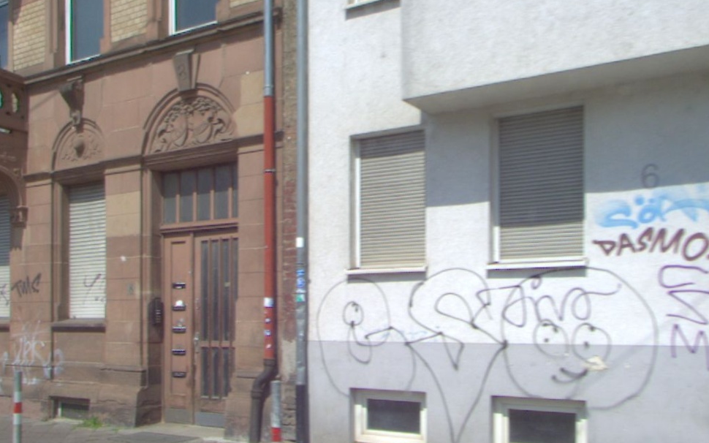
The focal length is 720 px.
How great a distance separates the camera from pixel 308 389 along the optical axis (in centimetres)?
795

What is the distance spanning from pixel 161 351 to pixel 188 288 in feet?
3.07

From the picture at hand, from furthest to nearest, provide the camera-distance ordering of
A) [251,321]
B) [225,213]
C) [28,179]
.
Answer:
[28,179], [225,213], [251,321]

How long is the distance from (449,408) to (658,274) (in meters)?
2.31

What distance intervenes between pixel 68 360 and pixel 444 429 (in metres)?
5.98

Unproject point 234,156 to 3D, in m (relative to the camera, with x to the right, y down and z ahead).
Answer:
(-1.48, -0.76, 9.02)

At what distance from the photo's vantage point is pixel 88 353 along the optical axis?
10.0 metres

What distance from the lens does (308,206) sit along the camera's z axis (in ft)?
27.0

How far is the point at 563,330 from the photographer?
6.57 m

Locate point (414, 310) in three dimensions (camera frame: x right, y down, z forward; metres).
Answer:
(0.62, 0.89, 7.38)

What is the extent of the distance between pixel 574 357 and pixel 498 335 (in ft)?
2.45

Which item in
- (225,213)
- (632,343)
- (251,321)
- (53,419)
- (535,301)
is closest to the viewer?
(632,343)

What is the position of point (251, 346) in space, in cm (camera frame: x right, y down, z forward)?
(-123, 144, 846)

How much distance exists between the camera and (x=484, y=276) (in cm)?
702

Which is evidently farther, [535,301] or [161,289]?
[161,289]

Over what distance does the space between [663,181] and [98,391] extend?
7.45m

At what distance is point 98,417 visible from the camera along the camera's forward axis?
31.1 ft

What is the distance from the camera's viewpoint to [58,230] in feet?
34.9

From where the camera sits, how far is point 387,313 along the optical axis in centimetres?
755

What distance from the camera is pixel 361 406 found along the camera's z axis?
25.4 feet

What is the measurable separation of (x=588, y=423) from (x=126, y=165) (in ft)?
22.1

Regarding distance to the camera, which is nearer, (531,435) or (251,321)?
(531,435)

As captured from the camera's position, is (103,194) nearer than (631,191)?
No
